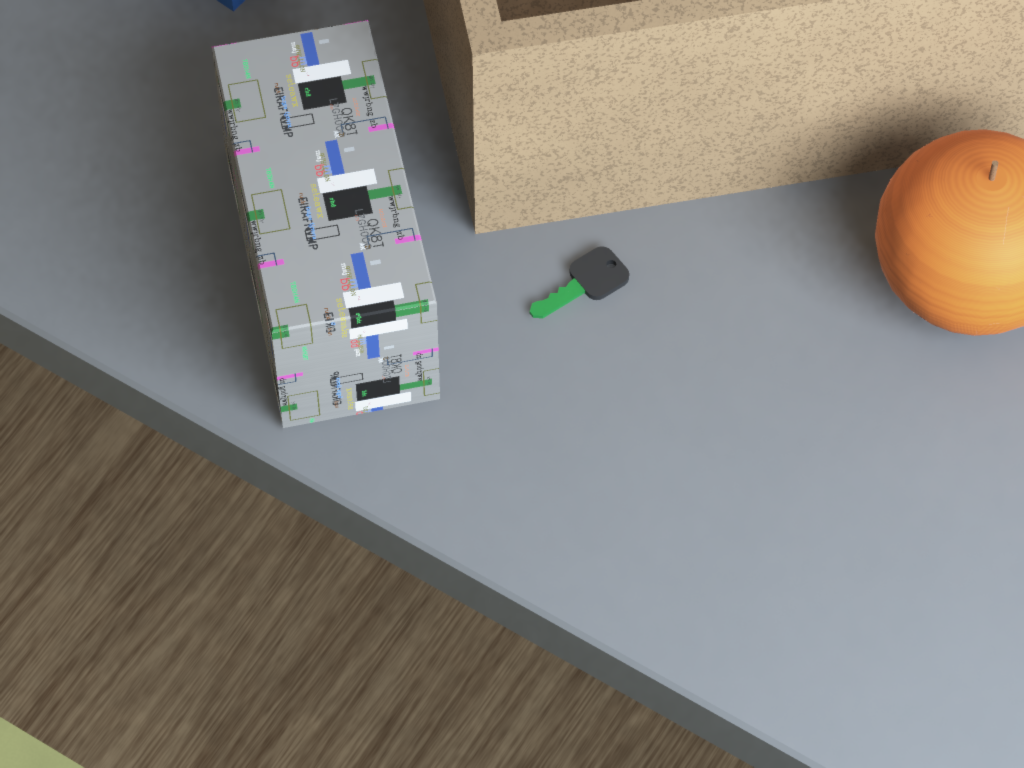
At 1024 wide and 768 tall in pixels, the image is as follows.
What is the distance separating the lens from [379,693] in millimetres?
1898

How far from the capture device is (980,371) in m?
1.26

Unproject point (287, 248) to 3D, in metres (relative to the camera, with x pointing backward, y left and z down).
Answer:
(-1.201, 0.085, -0.051)

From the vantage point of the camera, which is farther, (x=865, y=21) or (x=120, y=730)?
(x=120, y=730)

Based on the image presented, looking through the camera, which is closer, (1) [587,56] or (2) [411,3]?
(1) [587,56]

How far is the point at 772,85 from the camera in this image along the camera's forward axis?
124.2 centimetres

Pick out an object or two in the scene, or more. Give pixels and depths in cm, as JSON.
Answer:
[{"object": "box", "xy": [328, 224], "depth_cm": 120.7}]

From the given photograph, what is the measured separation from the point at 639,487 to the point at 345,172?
0.545ft

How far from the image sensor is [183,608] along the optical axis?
1927 millimetres

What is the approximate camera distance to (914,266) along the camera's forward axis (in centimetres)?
122.2

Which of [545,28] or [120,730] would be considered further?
[120,730]

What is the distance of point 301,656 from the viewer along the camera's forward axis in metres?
1.91

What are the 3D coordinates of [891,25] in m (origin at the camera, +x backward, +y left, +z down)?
(-1.223, -0.146, -0.138)

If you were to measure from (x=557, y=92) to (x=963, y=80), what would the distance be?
0.17 meters

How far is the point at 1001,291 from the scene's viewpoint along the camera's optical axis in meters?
1.21

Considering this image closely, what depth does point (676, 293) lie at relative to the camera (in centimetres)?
127.6

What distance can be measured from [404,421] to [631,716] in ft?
2.23

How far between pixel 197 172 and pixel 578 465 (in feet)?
0.68
